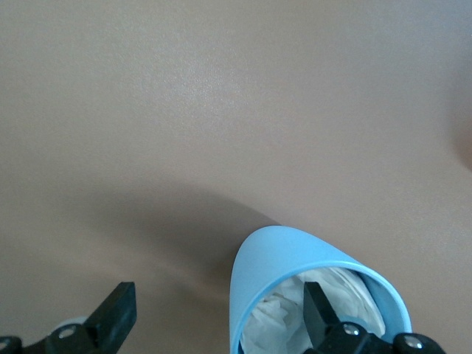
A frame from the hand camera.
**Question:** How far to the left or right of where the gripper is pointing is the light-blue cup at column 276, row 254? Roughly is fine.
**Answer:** I need to move sideways to line up with the light-blue cup at column 276, row 254, and the move is 3 cm right.

